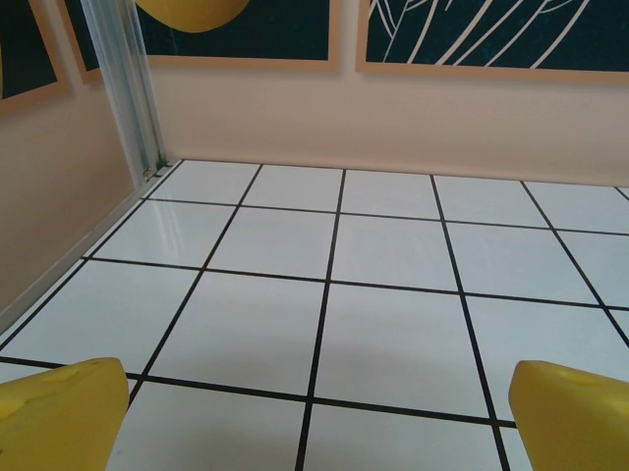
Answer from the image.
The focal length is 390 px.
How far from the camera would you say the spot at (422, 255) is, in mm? 325 millimeters
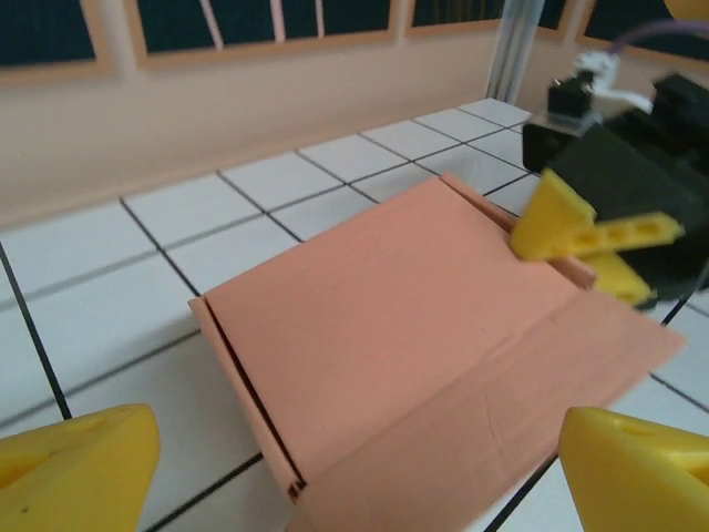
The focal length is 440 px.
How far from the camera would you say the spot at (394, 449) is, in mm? 148 millimeters
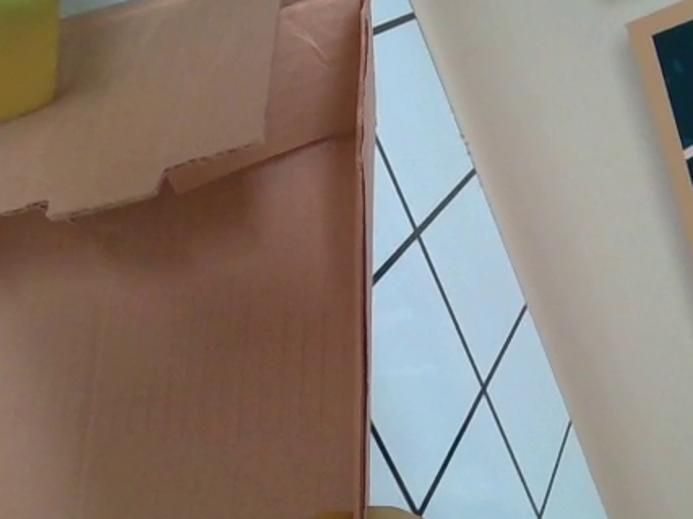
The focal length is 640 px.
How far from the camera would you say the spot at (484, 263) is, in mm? 398 millimeters
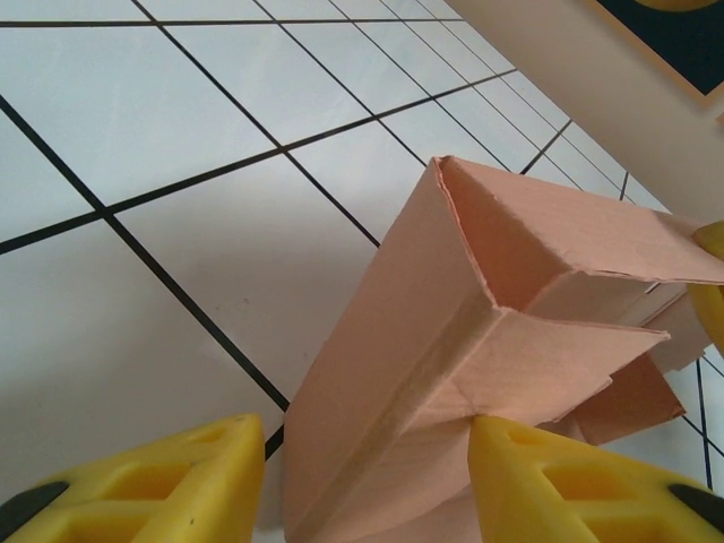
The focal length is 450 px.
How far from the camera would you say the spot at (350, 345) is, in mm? 112 millimeters
